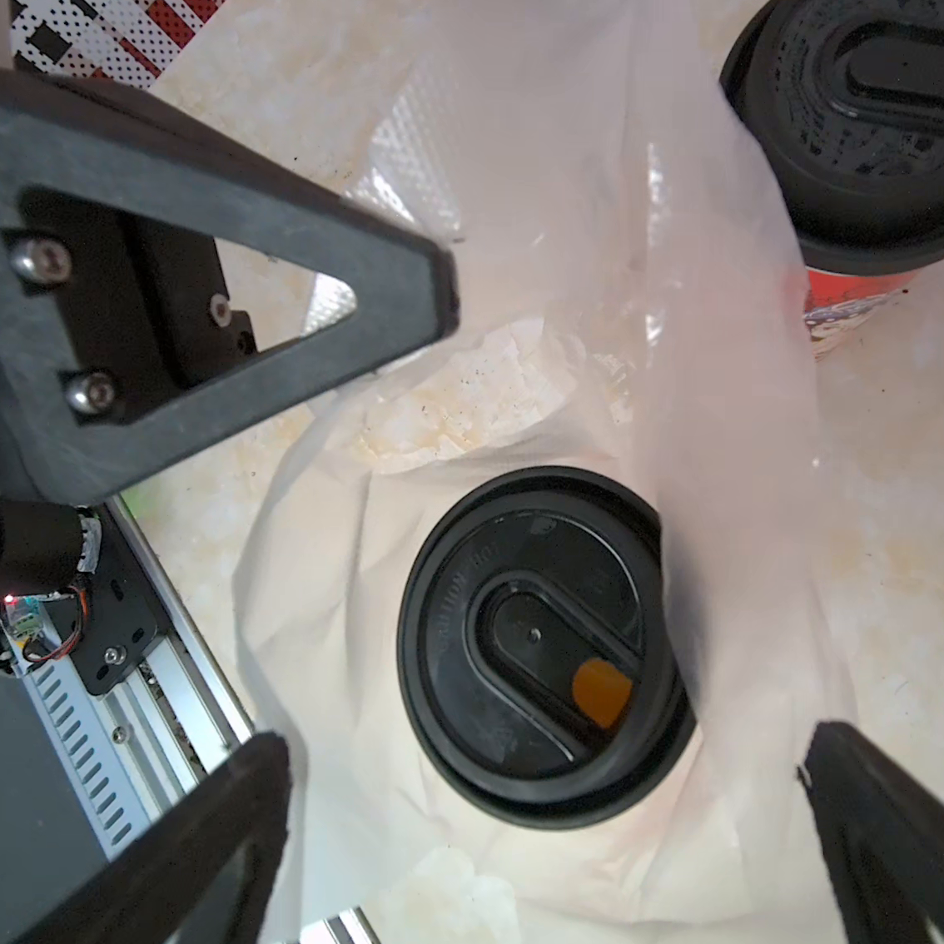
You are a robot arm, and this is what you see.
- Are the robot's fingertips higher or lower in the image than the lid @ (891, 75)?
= lower
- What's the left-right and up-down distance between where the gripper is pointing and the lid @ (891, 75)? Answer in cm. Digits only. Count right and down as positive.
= [8.9, -10.7]
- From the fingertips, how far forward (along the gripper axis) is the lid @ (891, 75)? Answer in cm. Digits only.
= 11.0
